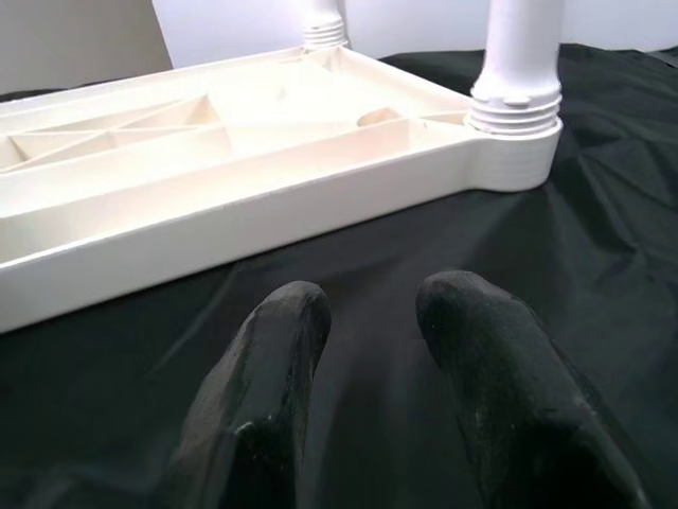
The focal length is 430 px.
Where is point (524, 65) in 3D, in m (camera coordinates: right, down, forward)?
(0.090, -0.089, 0.206)

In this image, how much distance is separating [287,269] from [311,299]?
0.119m

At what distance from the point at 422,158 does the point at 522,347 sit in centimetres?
16.3

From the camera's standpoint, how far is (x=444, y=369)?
0.301ft

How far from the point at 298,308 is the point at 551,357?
0.141ft

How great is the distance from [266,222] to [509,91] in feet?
0.443

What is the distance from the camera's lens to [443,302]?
3.46 inches

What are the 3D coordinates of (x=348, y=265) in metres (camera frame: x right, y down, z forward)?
(0.004, 0.008, 0.202)

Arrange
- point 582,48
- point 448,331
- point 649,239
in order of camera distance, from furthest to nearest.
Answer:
point 582,48 → point 649,239 → point 448,331

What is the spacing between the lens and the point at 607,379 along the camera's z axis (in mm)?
138

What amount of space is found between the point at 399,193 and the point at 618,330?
4.49 inches

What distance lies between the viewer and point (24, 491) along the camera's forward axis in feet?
0.433

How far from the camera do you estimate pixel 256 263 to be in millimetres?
209

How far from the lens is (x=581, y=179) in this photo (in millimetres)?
240

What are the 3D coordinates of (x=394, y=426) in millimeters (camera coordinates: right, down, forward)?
(16, 51, 124)

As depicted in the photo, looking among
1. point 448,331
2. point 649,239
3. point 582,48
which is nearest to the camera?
point 448,331

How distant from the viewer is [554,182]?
0.244 m

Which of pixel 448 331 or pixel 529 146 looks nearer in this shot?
pixel 448 331

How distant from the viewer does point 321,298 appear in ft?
0.306

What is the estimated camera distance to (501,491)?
0.217 ft

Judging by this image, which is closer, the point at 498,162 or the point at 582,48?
the point at 498,162

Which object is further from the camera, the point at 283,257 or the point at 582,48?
the point at 582,48
